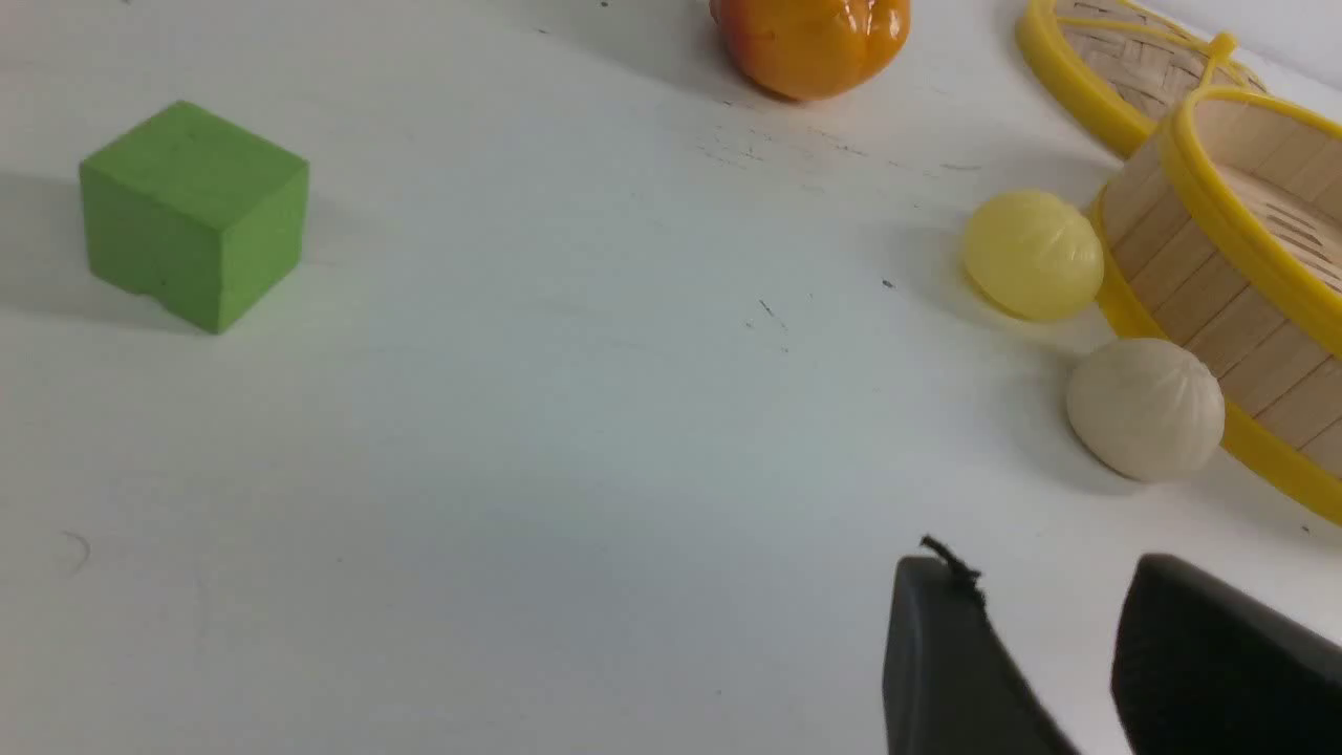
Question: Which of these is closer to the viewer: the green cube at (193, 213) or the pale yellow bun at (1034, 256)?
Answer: the green cube

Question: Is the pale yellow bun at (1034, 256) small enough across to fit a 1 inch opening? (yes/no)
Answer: no

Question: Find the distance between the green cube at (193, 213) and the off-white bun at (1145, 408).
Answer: 11.1 inches

